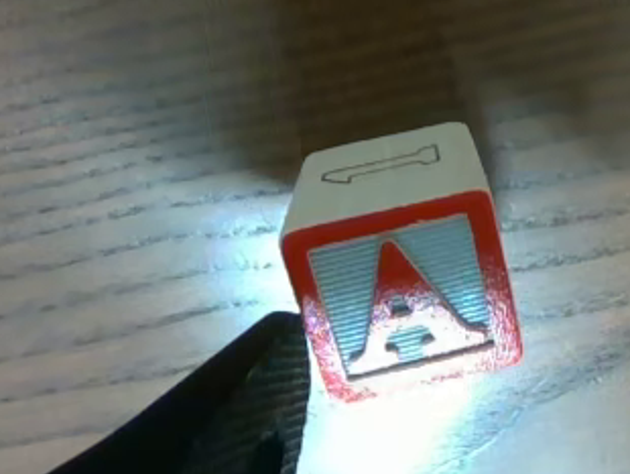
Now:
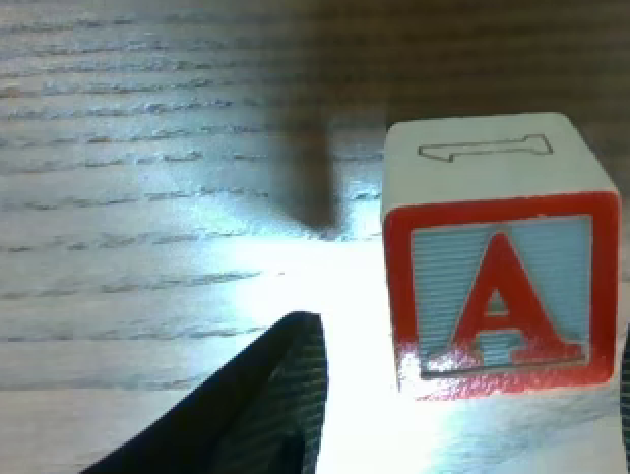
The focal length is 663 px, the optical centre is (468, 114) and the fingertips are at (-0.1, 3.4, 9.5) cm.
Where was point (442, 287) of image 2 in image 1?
[347, 297]
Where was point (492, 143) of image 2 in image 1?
[389, 160]
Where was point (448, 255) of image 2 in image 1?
[346, 268]
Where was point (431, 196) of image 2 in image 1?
[320, 218]
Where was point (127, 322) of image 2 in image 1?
[104, 369]
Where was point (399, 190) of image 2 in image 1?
[297, 216]
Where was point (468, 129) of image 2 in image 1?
[370, 149]
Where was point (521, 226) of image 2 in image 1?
[405, 233]
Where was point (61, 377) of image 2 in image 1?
[54, 428]
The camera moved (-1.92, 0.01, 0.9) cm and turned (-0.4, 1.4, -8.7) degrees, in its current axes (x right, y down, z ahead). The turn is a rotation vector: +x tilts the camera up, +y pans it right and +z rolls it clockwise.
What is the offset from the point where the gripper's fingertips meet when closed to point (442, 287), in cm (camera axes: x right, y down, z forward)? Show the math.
In image 1: (347, 297)
Lens distortion: small
Without the rotation = (347, 297) rotated by (0.4, -1.4, 8.7) degrees = (304, 271)
Parallax in x = 304 − 442 = -138 px
Pixels from centre = 304 − 468 = -164 px
Depth = (focal length × move right − pixels from centre × move ahead) / parallax = (663 × (-1.92) − (-164) × 0.9) / (-138) = (-1272.96 − (-147.6)) / (-138) = -1125.36 / (-138) = 8.2 cm
Right of the camera = (x − centre x) × depth / focal length = (442 − 468) × 8.2 / 663 = -0.3 cm
Down from the camera = (y − centre y) × depth / focal length = (287 − 114) × 8.2 / 663 = 2.1 cm
Offset = (right, down, depth) − fingertips = (-0.3, 2.1, 8.2) − (-0.1, 3.4, 9.5) = (-0.2, -1.3, -1.3) cm
Would closing now pinch that exact spot? maybe
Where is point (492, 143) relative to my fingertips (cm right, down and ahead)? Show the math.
In image 1: (389, 160)
Lens distortion: small
Without the rotation = (389, 160) rotated by (0.4, -1.4, 8.7) degrees = (367, 142)
Parallax in x = 367 − 492 = -125 px
Pixels from centre = 367 − 468 = -101 px
Depth = (focal length × move right − pixels from centre × move ahead) / parallax = (663 × (-1.92) − (-101) × 0.9) / (-125) = (-1272.96 − (-90.9)) / (-125) = -1182.06 / (-125) = 9.5 cm
Right of the camera = (x − centre x) × depth / focal length = (492 − 468) × 9.5 / 663 = 0.3 cm
Down from the camera = (y − centre y) × depth / focal length = (143 − 114) × 9.5 / 663 = 0.4 cm
Offset = (right, down, depth) − fingertips = (0.3, 0.4, 9.5) − (-0.1, 3.4, 9.5) = (0.4, -3.0, 0.0) cm
Would closing now pinch that exact spot? no
